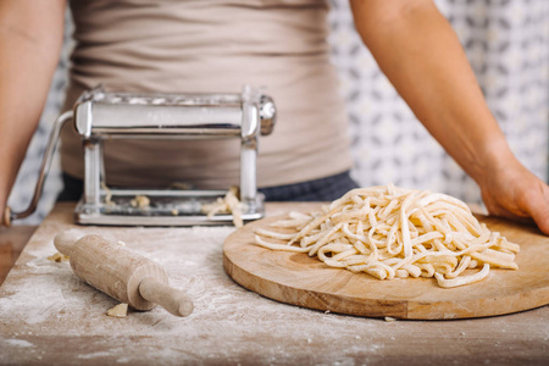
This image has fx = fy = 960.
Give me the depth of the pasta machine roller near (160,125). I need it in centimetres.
approximately 103.6 centimeters

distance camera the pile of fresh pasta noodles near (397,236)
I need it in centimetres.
approximately 91.8 centimeters

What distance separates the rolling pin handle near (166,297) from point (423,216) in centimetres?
approximately 28.5 centimeters

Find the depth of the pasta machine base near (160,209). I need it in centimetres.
approximately 109.1 centimeters

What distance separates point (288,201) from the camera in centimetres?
approximately 122.0 centimeters

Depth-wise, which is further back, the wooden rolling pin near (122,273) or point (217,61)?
point (217,61)

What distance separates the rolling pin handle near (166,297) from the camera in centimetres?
approximately 77.8 centimeters

